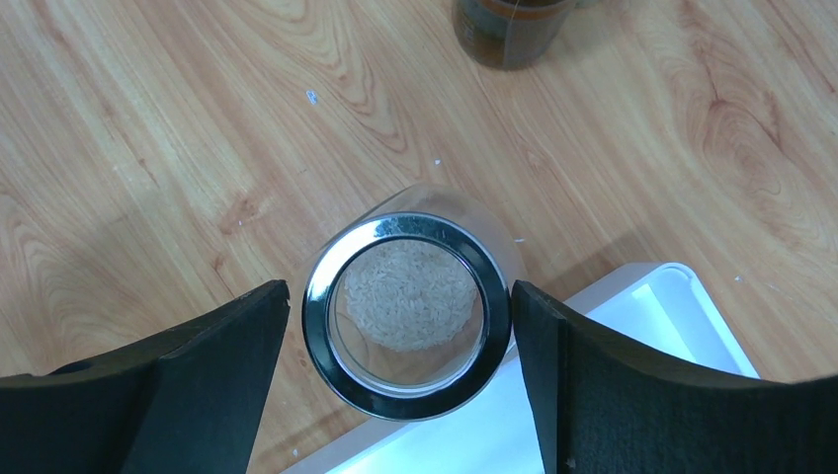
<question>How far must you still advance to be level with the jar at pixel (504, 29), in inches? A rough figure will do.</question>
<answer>~5 in.</answer>
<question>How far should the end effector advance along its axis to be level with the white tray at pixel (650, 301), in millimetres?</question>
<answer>~43 mm.</answer>
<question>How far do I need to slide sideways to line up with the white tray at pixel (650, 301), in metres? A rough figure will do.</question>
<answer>0.14 m to the right.</answer>
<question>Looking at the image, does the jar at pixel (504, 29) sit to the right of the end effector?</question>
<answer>Yes.</answer>
